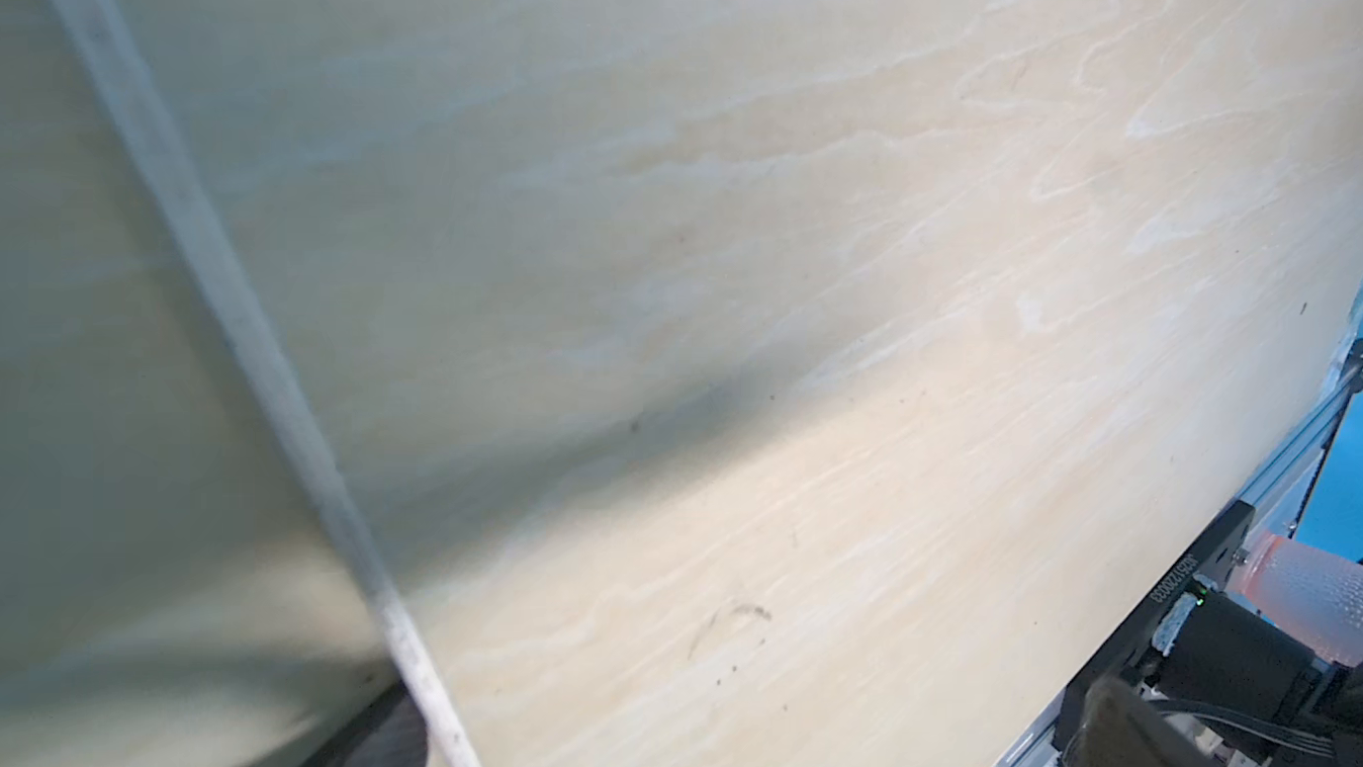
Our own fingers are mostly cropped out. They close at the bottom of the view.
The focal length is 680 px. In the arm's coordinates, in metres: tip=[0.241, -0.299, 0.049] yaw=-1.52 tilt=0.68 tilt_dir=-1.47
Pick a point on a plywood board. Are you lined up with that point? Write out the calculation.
Plywood board: pixel (799, 146)
Spot straight below the gripper: (641, 602)
Gap right in the image ~ 0.029 m
Gap up in the image ~ 0.068 m
Image right, in the arm's axes = (cos(yaw), sin(yaw)) = (cos(-1.52), sin(-1.52)) = (0.051, -0.999)
Image up, in the arm's axes = (-sin(yaw), cos(yaw)) = (0.999, 0.051)
Move = gap right * image right + gap up * image up = 0.029 * (0.051, -0.999) + 0.068 * (0.999, 0.051) = (0.069, -0.026) m
Goal = tip + move = (0.241, -0.299) + (0.069, -0.026) = (0.310, -0.325) m
Distance to move = sqrt(0.069**2 + (-0.026)**2) = 0.074 m
Lined up (within 0.02 m)? 0.074 >= 0.02, so no
